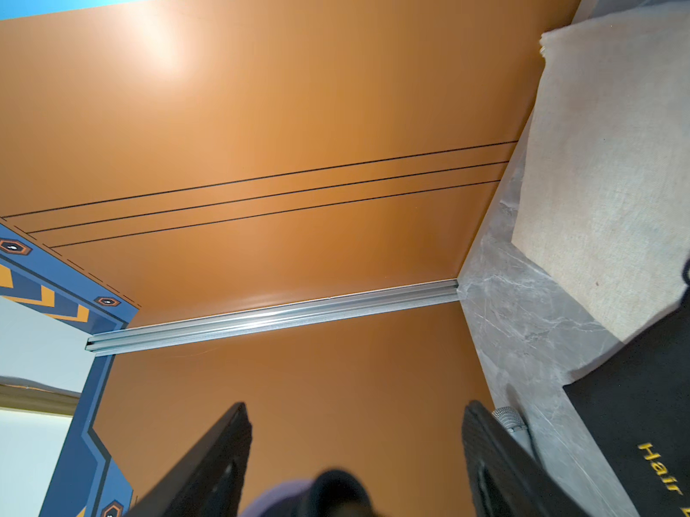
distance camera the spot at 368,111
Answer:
0.357 meters
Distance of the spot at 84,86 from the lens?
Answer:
0.306 meters
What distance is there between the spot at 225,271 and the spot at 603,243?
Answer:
0.596 meters
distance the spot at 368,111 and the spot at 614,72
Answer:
0.235 meters
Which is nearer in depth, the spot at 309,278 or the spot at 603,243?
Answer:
the spot at 603,243
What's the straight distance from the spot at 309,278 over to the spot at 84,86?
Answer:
0.453 meters
